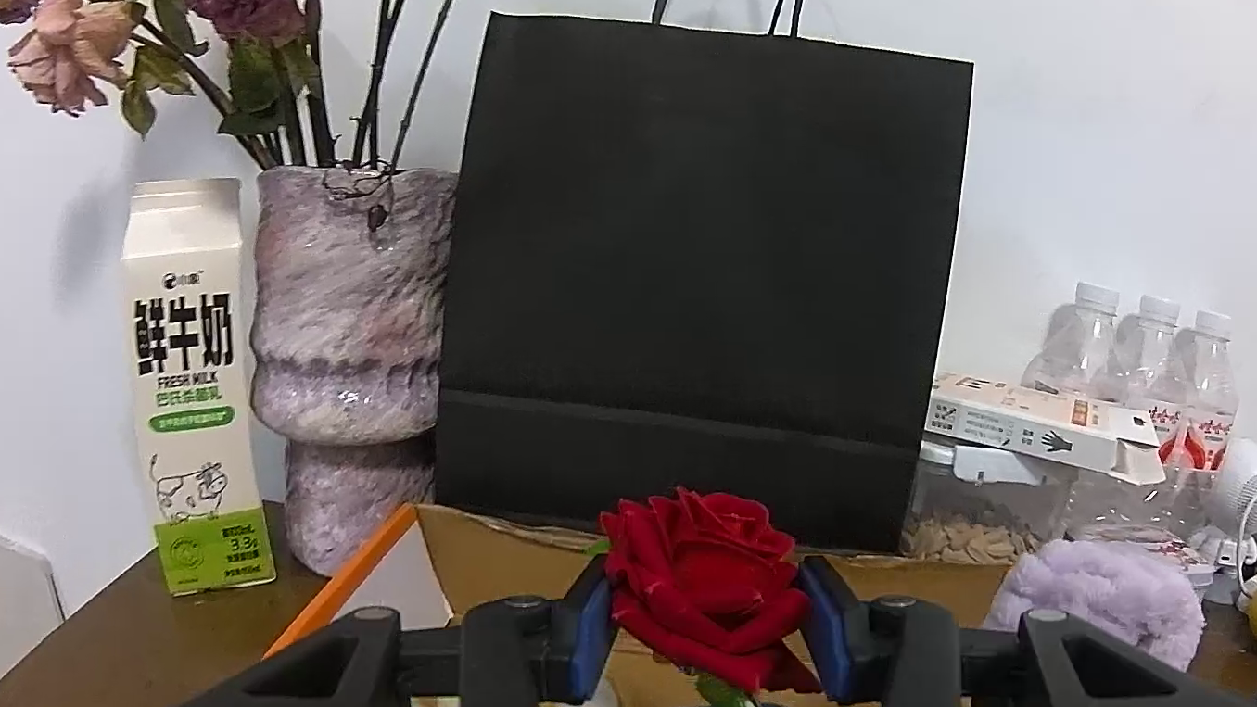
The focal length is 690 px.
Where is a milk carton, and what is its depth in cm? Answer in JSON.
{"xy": [197, 386], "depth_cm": 29.1}
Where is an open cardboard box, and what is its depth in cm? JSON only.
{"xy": [494, 553], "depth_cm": 33.2}
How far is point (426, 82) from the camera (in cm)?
39.6
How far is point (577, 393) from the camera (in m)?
0.341
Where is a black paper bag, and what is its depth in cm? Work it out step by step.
Pixel: (707, 275)
Edge pixels: (449, 259), (945, 307)
Apparent size = sqrt((945 - 449)^2 + (307 - 259)^2) = 498 px
Actual size: about 24.6 cm
Depth = focal length * actual size / apparent size = 690 * 24.6 / 498 = 34.1 cm
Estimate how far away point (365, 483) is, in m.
0.352
